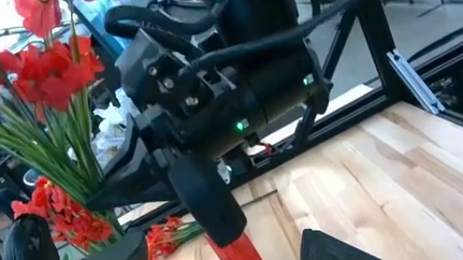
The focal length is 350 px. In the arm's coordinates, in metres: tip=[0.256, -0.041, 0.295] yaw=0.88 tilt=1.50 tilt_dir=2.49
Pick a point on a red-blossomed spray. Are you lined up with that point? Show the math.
Red-blossomed spray: pixel (41, 73)
Spot straight below the gripper: below the picture
Error right in the picture ≈ -0.080 m
Error up in the picture ≈ 0.142 m
Picture right, in the arm's axes = (cos(yaw), sin(yaw)) = (cos(0.88), sin(0.88)) = (0.637, 0.771)
Picture up, in the arm's axes = (-sin(yaw), cos(yaw)) = (-0.771, 0.637)
Move = error right × picture right + error up × picture up = -0.080 × (0.637, 0.771) + 0.142 × (-0.771, 0.637) = (-0.160, 0.029) m
New position = tip + move = (0.256, -0.041) + (-0.160, 0.029) = (0.096, -0.012) m
Length of the move = √((-0.160)² + 0.029²) = 0.163 m
Lined up (within 0.02 m)? 0.163 ≥ 0.02, so no
